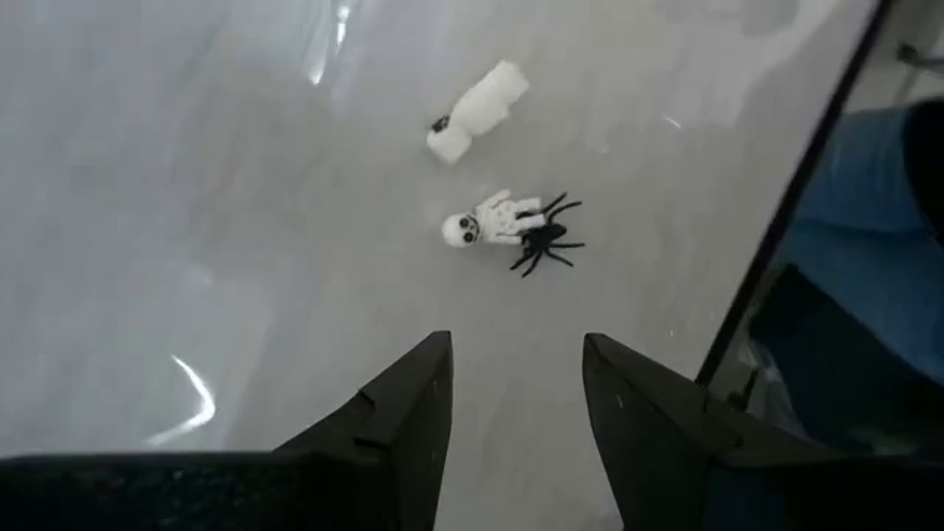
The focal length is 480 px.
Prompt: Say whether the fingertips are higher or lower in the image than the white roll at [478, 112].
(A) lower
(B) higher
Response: (A) lower

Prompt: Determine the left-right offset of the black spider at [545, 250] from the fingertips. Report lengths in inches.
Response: Right 0.6 in

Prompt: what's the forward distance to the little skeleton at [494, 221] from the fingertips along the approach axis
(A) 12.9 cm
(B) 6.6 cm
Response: (B) 6.6 cm

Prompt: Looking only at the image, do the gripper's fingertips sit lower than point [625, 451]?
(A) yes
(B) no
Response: (B) no

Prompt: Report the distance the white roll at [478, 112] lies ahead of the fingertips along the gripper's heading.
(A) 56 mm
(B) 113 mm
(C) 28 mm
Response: (A) 56 mm

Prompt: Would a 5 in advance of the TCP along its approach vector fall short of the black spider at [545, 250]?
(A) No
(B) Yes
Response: (A) No

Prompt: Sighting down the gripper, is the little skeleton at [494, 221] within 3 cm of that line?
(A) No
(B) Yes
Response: (B) Yes

